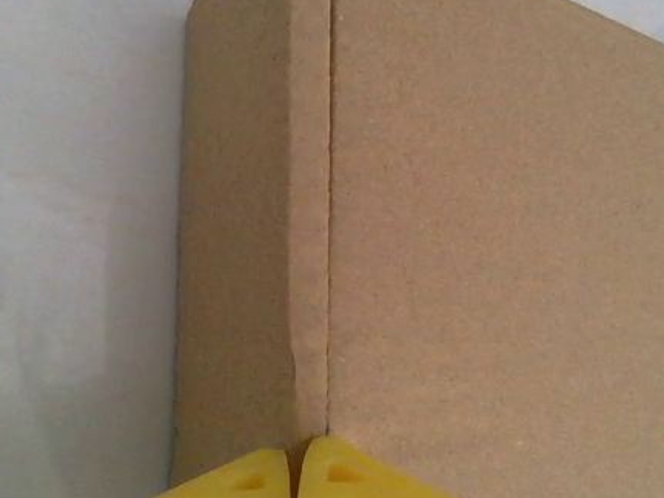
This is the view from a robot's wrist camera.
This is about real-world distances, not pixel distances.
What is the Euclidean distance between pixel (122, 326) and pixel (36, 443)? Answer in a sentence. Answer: I get 2.8 centimetres.
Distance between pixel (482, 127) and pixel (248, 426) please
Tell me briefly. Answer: approx 6.9 centimetres
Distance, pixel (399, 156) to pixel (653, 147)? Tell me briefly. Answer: Around 8.2 centimetres.
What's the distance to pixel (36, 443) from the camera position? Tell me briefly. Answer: Approximately 11.3 centimetres.
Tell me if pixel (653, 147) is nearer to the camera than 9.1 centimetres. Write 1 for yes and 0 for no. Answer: 0
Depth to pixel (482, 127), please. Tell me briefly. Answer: Roughly 11.6 centimetres from the viewpoint.
